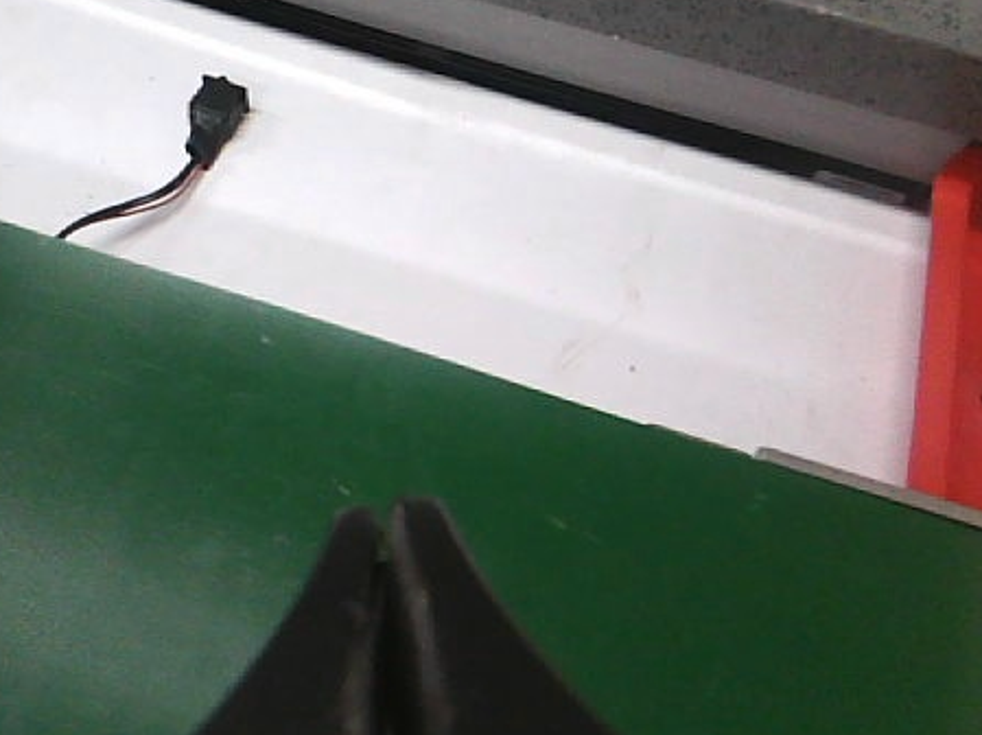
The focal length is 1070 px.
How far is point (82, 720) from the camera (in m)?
0.275
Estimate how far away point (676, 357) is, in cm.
41.1
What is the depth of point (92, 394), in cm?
32.0
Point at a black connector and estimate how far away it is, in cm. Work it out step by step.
Location: (219, 103)
Endpoints: (192, 155), (231, 84)
Size in the image = √((231 - 192)² + (155 - 84)²) = 81 px
True size ≈ 3.6 cm
Depth = focal length · true size / size in the image = 1070 · 3.6 / 81 = 47.6 cm
